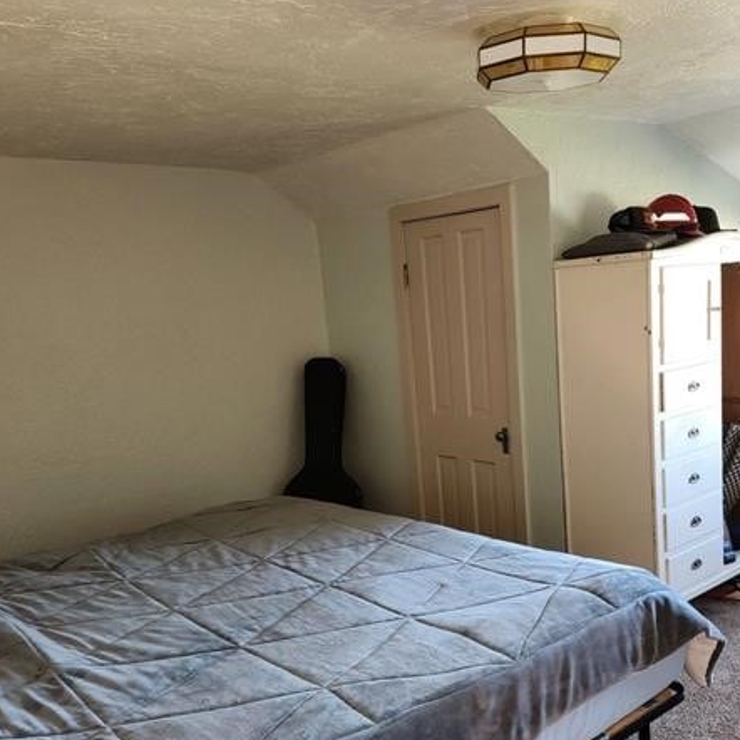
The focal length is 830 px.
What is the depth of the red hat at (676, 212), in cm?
326.0
